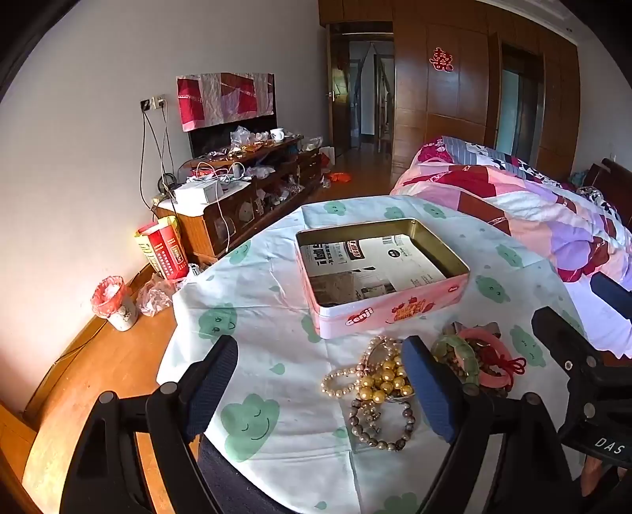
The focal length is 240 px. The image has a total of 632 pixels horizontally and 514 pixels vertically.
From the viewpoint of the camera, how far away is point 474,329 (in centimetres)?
21.7

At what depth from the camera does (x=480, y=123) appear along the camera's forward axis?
6.694ft

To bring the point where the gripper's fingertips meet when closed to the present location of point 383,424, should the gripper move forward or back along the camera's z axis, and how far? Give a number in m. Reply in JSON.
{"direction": "forward", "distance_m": 0.043}

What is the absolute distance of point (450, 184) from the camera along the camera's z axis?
819 mm

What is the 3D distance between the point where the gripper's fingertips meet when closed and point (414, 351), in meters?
0.05

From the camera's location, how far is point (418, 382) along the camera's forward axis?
0.09 meters

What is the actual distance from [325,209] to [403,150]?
2946 mm

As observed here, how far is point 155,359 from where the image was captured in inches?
33.37

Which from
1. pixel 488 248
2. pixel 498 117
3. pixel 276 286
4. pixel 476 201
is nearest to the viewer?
pixel 276 286

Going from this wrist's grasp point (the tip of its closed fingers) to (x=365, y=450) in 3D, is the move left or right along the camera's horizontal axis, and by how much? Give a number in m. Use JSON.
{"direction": "right", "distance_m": 0.037}

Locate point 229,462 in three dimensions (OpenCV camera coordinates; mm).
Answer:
(-73, 157, 145)

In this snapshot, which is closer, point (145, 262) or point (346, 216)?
point (346, 216)

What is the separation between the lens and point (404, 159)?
2839mm

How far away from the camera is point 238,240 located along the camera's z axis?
1343mm

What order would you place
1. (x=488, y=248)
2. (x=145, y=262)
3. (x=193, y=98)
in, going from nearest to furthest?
(x=488, y=248), (x=193, y=98), (x=145, y=262)

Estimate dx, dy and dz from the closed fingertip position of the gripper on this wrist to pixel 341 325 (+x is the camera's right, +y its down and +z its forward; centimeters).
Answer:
(2.3, 1.9, 11.1)

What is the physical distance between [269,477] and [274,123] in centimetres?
216.2

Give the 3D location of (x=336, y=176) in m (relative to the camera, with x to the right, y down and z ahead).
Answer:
(0.189, -0.996, 2.390)

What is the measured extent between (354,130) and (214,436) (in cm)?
456.6

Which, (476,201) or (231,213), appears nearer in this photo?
(476,201)

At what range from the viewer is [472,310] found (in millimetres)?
267

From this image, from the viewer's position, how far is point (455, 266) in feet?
0.94

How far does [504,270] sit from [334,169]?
277.6cm

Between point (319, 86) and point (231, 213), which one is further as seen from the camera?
point (319, 86)

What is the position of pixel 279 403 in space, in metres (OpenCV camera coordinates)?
(-0.033, 0.112, 0.185)

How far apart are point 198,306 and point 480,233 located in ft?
1.63

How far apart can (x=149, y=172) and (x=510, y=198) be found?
5.702ft
